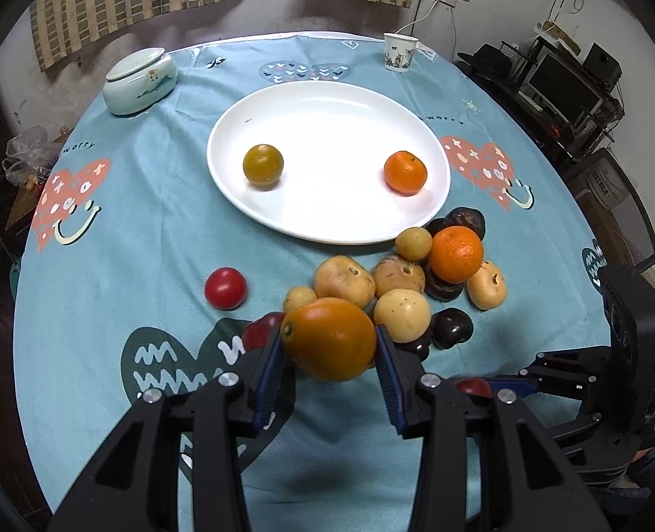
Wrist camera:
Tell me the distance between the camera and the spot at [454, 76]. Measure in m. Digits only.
0.449
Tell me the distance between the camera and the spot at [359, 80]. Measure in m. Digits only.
0.375
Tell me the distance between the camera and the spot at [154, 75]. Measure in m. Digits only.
0.250
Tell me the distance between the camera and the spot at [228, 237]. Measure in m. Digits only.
0.215
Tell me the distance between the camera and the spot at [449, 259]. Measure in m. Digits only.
0.176
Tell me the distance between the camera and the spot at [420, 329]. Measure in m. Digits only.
0.157
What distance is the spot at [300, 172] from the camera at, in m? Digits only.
0.251
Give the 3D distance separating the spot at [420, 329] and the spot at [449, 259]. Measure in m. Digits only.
0.057
